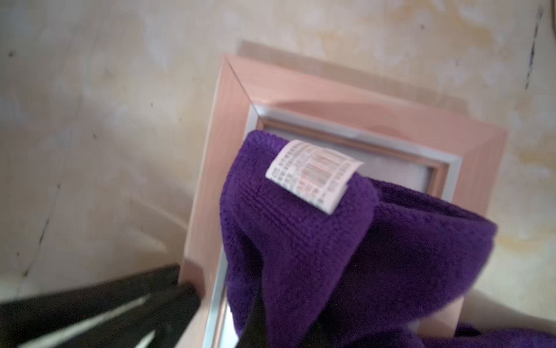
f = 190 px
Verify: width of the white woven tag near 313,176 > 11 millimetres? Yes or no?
yes
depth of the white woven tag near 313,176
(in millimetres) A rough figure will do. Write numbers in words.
sixty-five millimetres
